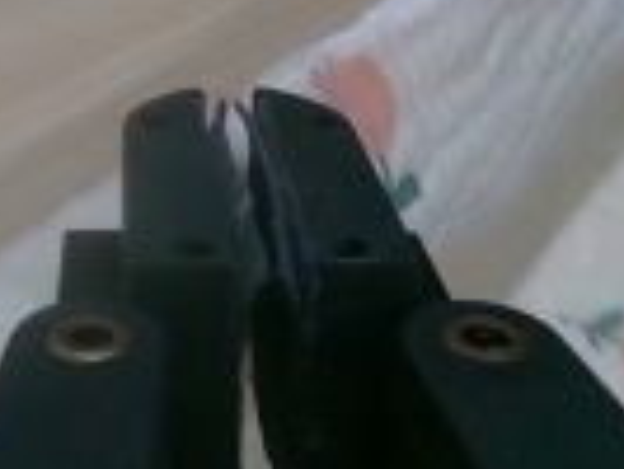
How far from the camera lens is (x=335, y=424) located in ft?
0.257

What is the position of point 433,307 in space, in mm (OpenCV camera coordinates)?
(8, 5, 77)

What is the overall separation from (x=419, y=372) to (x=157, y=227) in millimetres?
23

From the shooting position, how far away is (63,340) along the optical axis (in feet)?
0.227

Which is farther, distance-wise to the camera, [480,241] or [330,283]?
[480,241]

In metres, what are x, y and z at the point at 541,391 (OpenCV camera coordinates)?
(0.014, 0.010, 0.069)

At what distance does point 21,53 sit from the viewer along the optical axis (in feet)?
0.781

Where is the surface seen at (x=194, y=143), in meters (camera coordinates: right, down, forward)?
(-0.011, -0.008, 0.092)

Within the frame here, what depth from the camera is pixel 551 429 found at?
6.6 cm

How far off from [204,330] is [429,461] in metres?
0.019

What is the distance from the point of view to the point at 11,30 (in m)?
0.243

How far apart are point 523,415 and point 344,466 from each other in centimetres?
1.7

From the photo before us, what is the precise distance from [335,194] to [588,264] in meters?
0.177

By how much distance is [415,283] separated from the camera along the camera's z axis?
0.079 metres

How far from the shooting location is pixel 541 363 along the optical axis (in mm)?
72

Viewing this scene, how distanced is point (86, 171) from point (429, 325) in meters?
0.159

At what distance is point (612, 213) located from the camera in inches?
10.47

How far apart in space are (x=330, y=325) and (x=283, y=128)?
2.6 centimetres

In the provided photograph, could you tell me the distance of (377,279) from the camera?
0.077 metres
